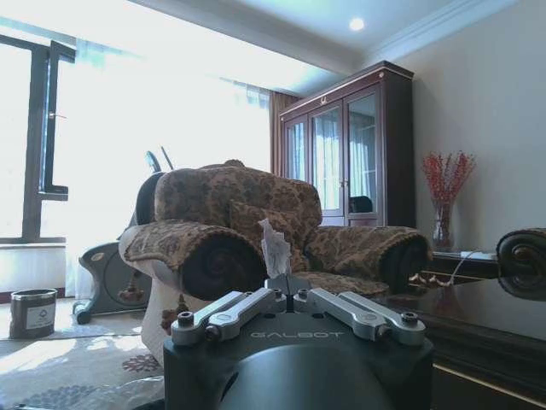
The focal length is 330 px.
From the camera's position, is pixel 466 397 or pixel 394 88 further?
pixel 394 88

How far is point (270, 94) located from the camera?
4003 millimetres

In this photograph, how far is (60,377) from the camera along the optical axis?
139.5cm

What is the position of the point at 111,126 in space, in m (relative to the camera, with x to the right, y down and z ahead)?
(-1.444, -0.737, 3.049)

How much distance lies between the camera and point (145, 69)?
323.8 cm

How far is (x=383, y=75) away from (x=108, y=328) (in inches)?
108.21

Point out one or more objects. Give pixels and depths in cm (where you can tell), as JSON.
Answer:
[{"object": "small can", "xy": [32, 312], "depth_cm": 183.1}, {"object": "tissue", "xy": [275, 248]}]

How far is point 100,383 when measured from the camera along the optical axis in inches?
53.13

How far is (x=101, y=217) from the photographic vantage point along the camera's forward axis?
9.753ft

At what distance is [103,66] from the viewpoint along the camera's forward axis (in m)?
3.04

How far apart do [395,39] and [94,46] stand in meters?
2.77

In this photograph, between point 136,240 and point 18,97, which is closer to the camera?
point 136,240

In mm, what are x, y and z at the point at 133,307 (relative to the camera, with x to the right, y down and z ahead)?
(-979, 726, 2407)

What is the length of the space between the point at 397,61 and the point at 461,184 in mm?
1359

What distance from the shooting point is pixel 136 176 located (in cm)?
315.1

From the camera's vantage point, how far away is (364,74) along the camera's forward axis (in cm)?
285.3

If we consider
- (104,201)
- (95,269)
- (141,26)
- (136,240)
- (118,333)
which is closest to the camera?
(136,240)

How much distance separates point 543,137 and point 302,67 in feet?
6.83
